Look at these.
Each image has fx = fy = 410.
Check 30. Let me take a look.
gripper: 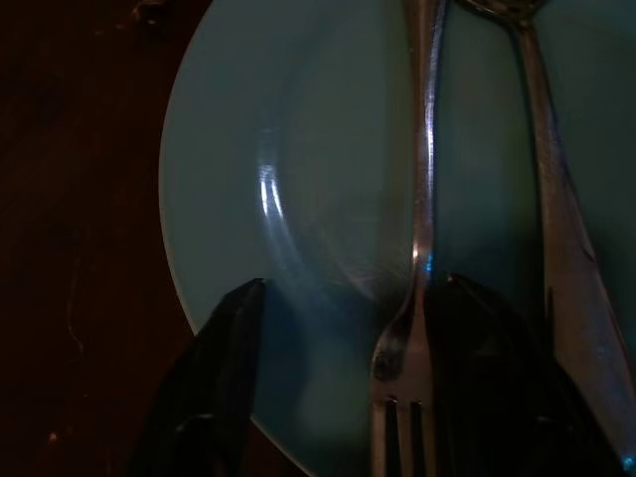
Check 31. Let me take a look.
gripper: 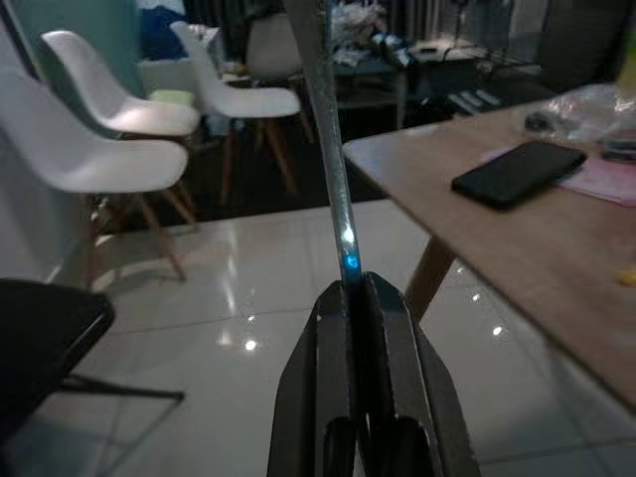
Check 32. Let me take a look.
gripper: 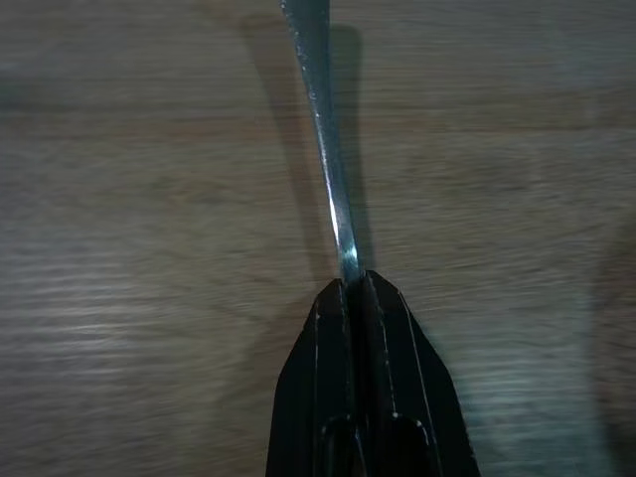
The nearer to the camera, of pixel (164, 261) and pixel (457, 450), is pixel (457, 450).
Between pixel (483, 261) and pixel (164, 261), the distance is 89mm.
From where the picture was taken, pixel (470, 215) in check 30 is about 105mm away.
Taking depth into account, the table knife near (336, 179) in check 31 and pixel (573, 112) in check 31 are 602mm apart.
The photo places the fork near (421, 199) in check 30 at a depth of 105mm.
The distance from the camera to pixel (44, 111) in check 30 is 160mm.
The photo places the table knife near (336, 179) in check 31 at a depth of 100mm.
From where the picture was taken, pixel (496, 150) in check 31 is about 522mm away.
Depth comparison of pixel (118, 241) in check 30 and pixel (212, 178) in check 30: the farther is pixel (118, 241) in check 30.
